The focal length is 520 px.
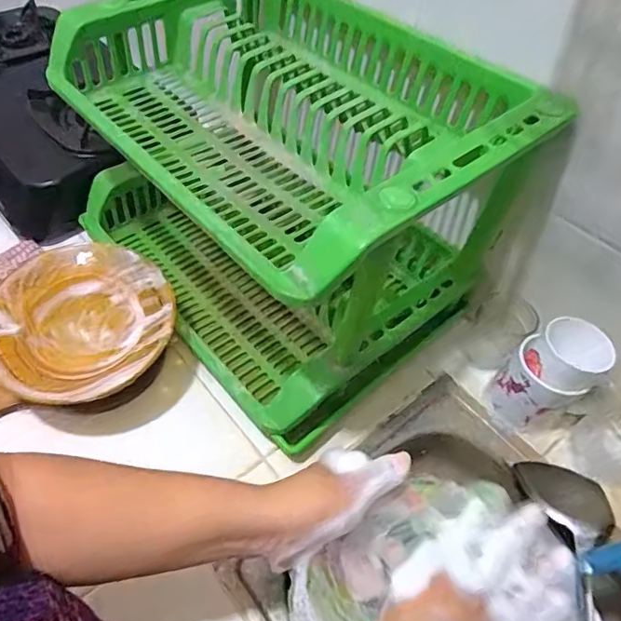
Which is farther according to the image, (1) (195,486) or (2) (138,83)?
(2) (138,83)

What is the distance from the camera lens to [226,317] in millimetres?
737

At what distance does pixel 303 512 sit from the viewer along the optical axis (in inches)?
15.43

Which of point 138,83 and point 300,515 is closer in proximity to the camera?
point 300,515

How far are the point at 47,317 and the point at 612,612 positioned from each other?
75.9 cm

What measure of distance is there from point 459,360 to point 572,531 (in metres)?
0.23

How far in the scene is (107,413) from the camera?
623 mm

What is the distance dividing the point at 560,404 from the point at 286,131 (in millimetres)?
453

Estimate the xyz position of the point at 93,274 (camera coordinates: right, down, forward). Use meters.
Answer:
(-0.284, -0.048, 0.646)

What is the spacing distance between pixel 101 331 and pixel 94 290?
2.60 inches

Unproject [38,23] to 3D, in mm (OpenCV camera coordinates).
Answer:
(-590, -624, 1036)

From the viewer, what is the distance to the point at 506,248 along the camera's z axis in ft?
2.31

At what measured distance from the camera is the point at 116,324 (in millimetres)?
622

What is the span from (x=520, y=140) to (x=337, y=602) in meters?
0.42

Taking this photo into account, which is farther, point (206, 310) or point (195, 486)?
point (206, 310)

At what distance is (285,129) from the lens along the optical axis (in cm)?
61.1

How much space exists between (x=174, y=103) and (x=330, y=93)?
19.8cm

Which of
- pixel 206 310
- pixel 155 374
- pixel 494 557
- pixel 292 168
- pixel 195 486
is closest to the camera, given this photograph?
pixel 195 486

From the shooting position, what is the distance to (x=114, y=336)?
0.61m

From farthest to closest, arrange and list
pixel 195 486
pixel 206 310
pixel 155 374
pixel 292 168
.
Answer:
pixel 206 310 → pixel 155 374 → pixel 292 168 → pixel 195 486

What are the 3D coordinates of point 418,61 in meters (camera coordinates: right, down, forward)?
(0.123, -0.294, 0.631)

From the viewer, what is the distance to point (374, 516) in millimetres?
445

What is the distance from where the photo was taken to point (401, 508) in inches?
17.61
